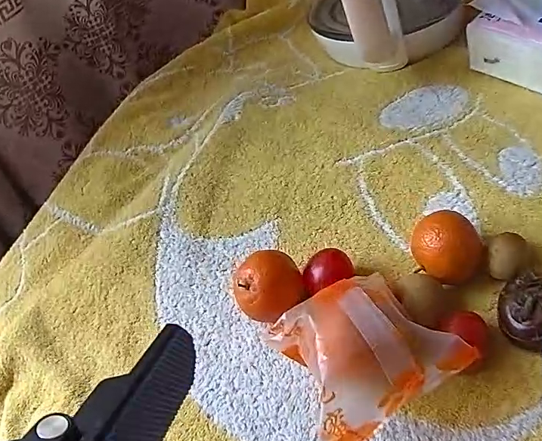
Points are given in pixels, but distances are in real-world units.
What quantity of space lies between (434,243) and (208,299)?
14.3 centimetres

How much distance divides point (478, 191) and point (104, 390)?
0.243 m

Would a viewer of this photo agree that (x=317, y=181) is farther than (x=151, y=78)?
No

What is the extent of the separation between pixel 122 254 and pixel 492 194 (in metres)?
0.258

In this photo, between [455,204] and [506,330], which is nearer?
[506,330]

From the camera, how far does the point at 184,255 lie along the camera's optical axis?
31.7cm

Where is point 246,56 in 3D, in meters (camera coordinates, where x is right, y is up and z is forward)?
(-0.029, 0.169, 0.464)

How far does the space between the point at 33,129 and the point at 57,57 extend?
13.5 cm

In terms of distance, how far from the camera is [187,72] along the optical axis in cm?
46.0

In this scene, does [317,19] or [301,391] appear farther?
[317,19]

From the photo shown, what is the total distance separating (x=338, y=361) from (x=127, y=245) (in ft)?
0.676

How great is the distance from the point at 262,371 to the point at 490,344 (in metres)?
0.121

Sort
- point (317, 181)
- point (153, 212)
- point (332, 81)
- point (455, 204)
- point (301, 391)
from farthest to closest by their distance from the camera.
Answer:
point (332, 81) > point (153, 212) > point (317, 181) > point (455, 204) > point (301, 391)

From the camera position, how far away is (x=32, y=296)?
1.109ft

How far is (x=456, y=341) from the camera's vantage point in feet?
0.601

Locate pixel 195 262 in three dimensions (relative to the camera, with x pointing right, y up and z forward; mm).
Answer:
(-51, -28, 311)

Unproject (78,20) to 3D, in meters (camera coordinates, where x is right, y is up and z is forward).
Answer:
(-0.280, 0.268, 0.567)

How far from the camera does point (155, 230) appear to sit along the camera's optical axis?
1.108 ft

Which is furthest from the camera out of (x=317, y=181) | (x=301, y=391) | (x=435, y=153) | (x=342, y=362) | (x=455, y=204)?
(x=317, y=181)

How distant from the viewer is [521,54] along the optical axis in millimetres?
294

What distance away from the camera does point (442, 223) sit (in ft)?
0.730

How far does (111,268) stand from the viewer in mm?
328

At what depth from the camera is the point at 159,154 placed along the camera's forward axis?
0.400 m
